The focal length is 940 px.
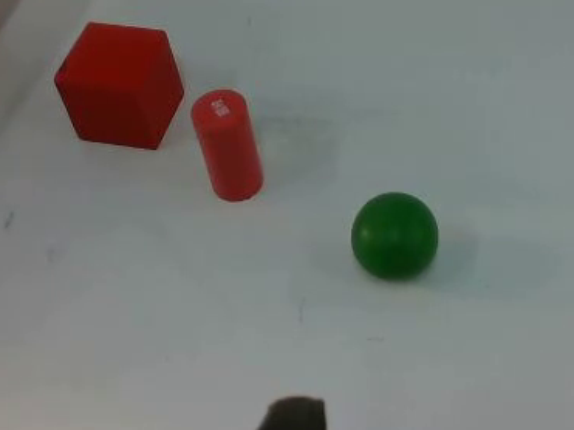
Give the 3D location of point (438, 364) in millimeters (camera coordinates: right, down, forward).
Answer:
(71, 71, 441)

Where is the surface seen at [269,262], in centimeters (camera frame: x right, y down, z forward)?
(-0.9, 2.5, 49.1)

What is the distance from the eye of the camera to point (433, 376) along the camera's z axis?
437 millimetres

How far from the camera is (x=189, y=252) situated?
501 millimetres

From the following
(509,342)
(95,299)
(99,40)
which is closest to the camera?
(509,342)

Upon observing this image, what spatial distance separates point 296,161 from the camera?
53.6 cm

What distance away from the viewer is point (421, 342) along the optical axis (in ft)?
1.47

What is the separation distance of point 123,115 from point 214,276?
0.11m

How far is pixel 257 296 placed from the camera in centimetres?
47.8

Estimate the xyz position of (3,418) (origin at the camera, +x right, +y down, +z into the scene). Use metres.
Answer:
(-0.129, 0.093, 0.450)

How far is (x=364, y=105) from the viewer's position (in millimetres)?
560

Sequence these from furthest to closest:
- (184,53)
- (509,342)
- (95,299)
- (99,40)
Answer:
(184,53) → (99,40) → (95,299) → (509,342)

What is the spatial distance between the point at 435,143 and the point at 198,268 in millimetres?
153

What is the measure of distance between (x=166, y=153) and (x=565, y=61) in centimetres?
24.7

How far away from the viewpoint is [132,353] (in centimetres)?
46.4

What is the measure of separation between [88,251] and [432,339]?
18.8 cm

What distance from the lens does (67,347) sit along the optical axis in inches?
18.55

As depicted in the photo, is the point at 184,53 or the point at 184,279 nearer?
the point at 184,279

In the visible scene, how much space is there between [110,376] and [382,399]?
130 mm

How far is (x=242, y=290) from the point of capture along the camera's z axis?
0.48m

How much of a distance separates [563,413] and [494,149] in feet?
0.55

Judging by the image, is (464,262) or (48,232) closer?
(464,262)

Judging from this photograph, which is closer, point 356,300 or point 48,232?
point 356,300
